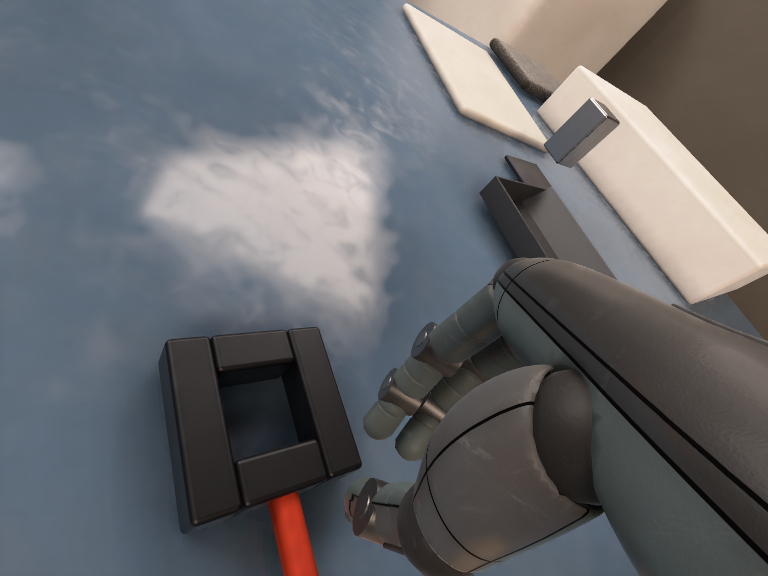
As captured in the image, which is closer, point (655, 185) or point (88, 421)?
point (88, 421)

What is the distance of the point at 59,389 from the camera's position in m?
0.198

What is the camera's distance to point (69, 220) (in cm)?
24.6

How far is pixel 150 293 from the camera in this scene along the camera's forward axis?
0.247 m

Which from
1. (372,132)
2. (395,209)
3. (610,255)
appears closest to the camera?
(395,209)

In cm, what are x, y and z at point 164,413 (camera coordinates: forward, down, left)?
(21.6, 6.6, 11.6)

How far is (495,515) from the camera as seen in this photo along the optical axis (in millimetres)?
87

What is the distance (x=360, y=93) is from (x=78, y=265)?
1.392 ft

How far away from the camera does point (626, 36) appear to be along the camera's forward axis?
1.484 m

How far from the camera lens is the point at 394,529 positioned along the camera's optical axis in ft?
0.425

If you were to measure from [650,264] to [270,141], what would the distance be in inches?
29.92

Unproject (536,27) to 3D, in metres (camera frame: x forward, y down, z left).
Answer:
(1.317, -0.837, -0.490)

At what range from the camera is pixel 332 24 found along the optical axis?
2.063ft

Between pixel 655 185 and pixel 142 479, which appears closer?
pixel 142 479

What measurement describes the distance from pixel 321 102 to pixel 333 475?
1.361 ft

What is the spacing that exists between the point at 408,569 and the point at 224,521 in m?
0.110

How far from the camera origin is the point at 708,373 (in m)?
0.063

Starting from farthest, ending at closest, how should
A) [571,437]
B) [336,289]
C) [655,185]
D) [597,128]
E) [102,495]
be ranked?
[655,185] → [597,128] → [336,289] → [102,495] → [571,437]

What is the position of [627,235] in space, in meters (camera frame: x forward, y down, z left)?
(0.830, -0.106, -0.493)

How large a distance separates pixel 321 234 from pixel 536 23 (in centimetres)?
135.0

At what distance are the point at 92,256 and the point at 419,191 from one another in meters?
0.339

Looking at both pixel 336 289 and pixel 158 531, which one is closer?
pixel 158 531

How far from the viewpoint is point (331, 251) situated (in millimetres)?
350
